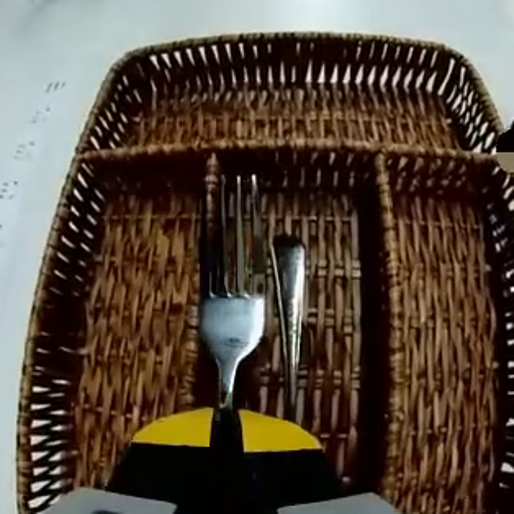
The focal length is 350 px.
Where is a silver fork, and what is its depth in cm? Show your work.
Location: (233, 277)
Opposite edges: (200, 291), (266, 291)
Size in pixels = 266 - 200 = 66 px
Real size: about 2.6 cm
Depth = focal length * real size / size in pixels = 350 * 2.6 / 66 = 13.8 cm
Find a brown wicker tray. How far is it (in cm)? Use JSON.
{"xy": [426, 390], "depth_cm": 14.7}
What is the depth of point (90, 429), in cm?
16.3
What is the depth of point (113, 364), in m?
0.177
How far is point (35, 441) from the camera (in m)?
0.143
